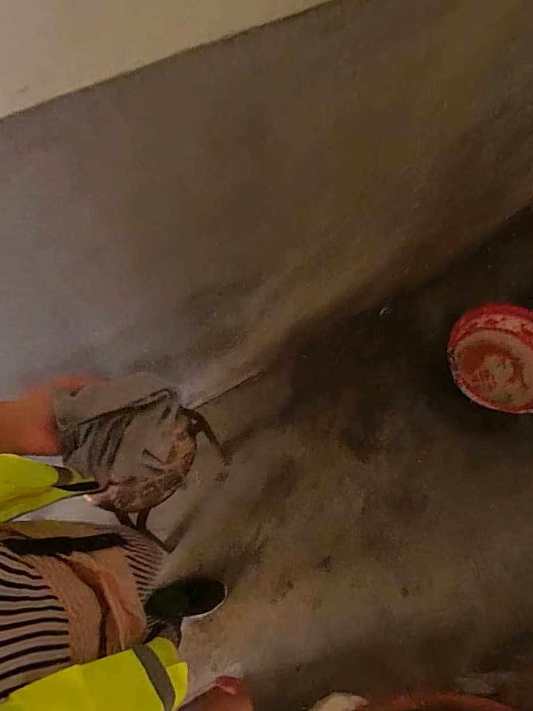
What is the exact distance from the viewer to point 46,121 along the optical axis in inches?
19.27

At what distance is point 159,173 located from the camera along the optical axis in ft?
2.099

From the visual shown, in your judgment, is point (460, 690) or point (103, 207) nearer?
point (103, 207)

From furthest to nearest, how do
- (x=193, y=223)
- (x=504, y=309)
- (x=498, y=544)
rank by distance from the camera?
(x=504, y=309)
(x=498, y=544)
(x=193, y=223)

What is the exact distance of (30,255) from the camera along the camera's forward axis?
0.595 metres

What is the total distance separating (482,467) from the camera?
4.182ft

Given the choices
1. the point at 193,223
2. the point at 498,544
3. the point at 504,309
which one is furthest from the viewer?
the point at 504,309

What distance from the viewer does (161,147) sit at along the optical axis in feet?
1.983

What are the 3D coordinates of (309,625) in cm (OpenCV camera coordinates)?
(11.5, 75.1, 102.4)

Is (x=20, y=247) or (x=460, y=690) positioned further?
(x=460, y=690)

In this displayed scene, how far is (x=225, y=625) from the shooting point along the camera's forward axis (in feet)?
3.340

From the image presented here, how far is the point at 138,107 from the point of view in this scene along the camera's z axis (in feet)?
1.761

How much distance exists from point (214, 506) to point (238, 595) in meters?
0.265

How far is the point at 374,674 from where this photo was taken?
93.7 cm

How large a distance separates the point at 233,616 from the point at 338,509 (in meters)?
0.432

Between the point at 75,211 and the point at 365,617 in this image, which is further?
the point at 365,617

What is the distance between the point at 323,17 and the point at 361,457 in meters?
1.034

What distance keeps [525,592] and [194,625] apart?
3.029ft

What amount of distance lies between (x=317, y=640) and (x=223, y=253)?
101.1 cm

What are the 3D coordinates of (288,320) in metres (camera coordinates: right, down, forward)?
(0.051, -0.076, 1.104)

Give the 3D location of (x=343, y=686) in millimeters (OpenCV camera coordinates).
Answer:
(195, 847, 919)

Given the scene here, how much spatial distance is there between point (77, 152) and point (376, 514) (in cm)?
113.4

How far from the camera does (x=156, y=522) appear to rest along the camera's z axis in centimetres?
113.6
